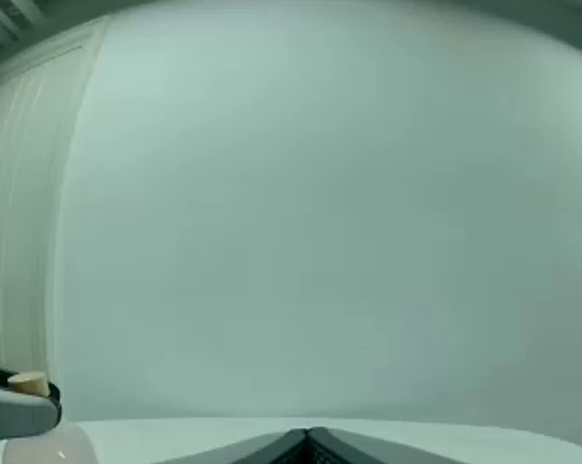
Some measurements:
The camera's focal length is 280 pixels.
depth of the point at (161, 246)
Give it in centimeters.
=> 68 cm
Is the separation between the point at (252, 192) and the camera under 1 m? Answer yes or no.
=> yes
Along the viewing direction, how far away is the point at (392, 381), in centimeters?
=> 57 cm
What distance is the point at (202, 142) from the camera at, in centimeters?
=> 74 cm
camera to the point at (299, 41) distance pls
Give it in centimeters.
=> 82 cm
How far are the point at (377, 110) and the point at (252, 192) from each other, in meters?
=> 0.40 m
